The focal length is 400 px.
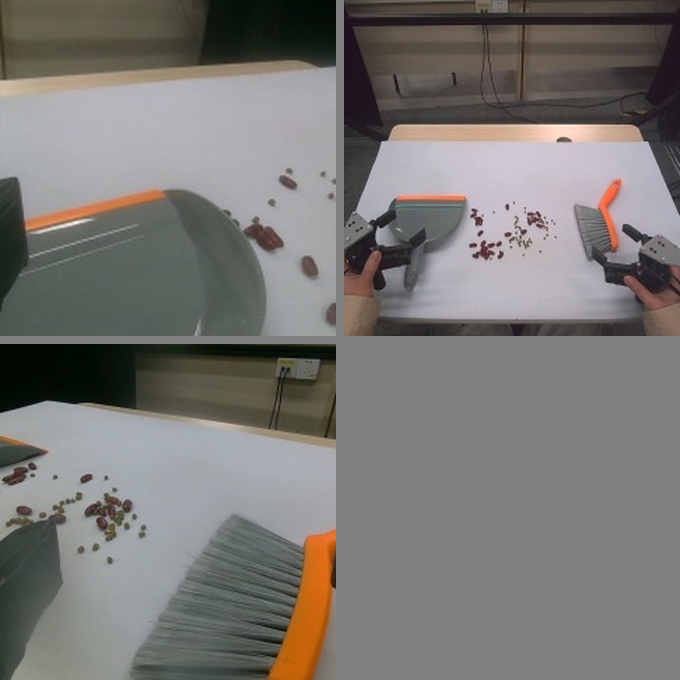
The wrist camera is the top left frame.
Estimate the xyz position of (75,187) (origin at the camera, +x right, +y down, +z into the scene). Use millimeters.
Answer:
(-65, 14, 281)

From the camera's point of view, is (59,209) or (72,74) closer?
(59,209)

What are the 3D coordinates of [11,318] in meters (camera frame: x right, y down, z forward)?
(-0.072, 0.069, 0.182)

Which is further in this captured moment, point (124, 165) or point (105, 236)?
point (124, 165)

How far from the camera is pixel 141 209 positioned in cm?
25.9

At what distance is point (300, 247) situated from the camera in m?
0.256

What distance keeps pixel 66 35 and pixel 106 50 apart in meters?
0.178

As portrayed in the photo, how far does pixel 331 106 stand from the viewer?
0.506m

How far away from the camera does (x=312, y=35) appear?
1240 millimetres

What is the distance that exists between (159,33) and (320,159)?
1.464 meters

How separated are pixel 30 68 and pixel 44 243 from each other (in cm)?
139.9

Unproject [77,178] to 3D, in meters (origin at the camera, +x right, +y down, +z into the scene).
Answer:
(-0.067, 0.007, 0.292)

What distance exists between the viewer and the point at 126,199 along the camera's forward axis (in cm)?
26.8

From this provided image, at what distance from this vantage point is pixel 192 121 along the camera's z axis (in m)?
0.406

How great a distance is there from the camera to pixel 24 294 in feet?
0.634

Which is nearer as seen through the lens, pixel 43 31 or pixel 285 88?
pixel 285 88

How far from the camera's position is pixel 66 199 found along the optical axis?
26.7 cm

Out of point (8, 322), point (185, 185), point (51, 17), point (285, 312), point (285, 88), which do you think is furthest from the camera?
point (51, 17)

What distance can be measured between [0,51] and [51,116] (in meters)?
1.160

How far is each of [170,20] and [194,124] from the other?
1429mm

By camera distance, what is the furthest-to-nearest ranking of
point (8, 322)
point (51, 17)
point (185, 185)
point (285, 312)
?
point (51, 17), point (185, 185), point (285, 312), point (8, 322)

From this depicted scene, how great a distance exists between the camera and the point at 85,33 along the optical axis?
1531mm

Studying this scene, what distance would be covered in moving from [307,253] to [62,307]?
0.503ft
